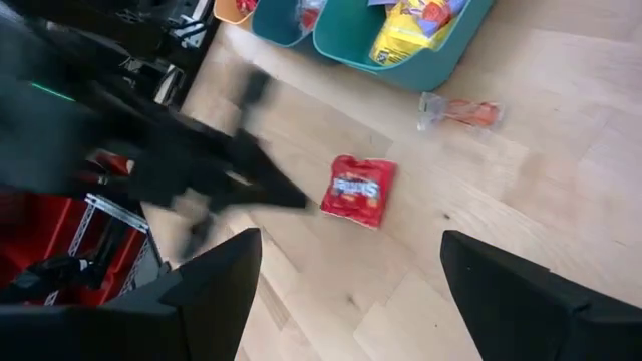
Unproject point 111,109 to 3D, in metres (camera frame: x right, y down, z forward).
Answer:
(-0.142, -0.050, 0.218)

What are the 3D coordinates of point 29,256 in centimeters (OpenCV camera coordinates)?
(-143.6, 35.9, 158.6)

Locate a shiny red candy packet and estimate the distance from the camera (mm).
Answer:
[357,191], 351 mm

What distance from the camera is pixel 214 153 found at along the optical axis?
0.863 feet

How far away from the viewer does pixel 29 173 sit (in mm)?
193

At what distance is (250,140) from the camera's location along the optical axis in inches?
10.68

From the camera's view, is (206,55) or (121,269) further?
(121,269)

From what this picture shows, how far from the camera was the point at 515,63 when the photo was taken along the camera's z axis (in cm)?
28.0

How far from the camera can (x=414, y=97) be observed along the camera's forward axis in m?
0.340

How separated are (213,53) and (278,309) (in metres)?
0.548

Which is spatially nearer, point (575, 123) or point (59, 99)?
point (59, 99)

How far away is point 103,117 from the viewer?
0.679 ft

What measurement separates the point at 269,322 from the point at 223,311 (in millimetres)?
369

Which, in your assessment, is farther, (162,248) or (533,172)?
(162,248)

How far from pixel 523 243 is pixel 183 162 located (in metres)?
0.258

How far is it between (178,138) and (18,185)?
0.309 feet

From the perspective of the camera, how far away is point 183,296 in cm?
6.1

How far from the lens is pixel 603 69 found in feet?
0.784
